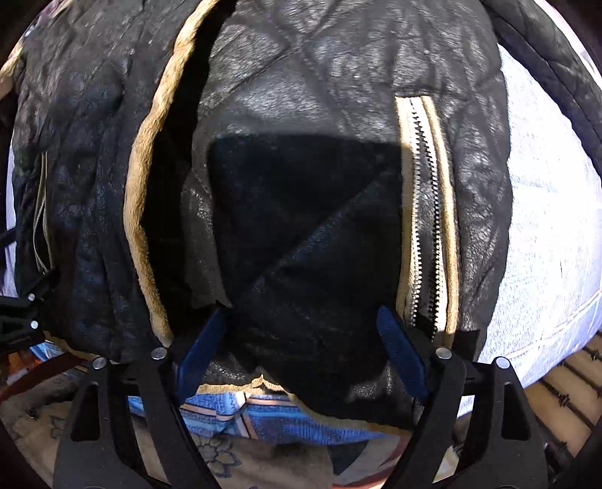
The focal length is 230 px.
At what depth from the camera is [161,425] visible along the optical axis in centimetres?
3.4
